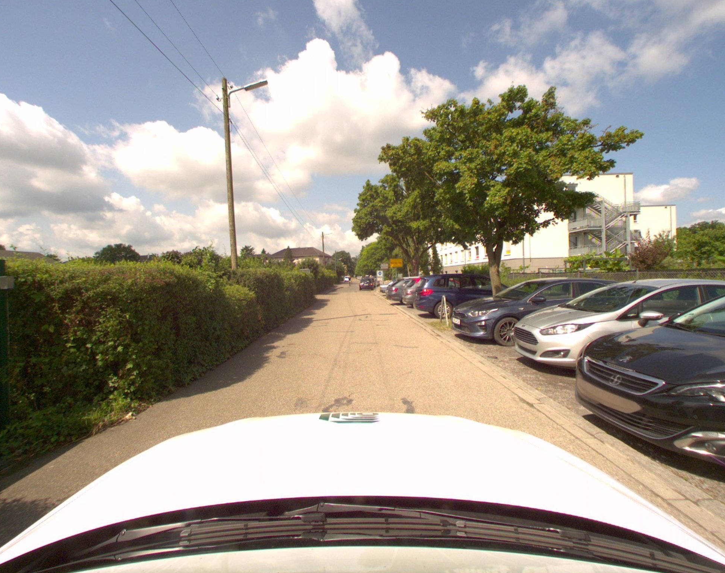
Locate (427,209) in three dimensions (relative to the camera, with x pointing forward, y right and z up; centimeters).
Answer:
(1347, 237, 280)

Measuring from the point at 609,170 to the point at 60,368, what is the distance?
36.9 ft

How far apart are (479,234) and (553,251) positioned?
34372 millimetres

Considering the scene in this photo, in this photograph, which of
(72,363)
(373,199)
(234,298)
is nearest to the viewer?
(72,363)

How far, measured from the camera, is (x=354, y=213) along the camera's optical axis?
2821cm

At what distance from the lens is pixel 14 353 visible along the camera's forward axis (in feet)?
12.2

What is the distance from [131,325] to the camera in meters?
4.36

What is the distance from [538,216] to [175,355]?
1138cm

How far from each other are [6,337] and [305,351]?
4735 mm

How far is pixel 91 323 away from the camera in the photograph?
172 inches

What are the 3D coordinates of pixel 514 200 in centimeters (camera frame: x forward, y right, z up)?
(1019, 417, 237)

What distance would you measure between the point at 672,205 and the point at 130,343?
7927cm

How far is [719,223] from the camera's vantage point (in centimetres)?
2628

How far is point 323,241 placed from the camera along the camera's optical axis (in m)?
47.3

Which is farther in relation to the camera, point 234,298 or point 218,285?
point 234,298

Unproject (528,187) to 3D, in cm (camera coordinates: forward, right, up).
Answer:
(1008, 452, 267)

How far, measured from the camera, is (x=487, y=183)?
9.45m

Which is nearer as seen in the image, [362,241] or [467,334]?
[467,334]

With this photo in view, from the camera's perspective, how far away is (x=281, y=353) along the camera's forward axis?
742 centimetres

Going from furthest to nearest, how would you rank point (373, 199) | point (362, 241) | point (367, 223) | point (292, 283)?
point (362, 241) → point (373, 199) → point (367, 223) → point (292, 283)

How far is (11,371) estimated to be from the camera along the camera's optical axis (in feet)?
11.9

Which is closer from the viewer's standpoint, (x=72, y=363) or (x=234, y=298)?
(x=72, y=363)

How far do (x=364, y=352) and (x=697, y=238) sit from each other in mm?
30698
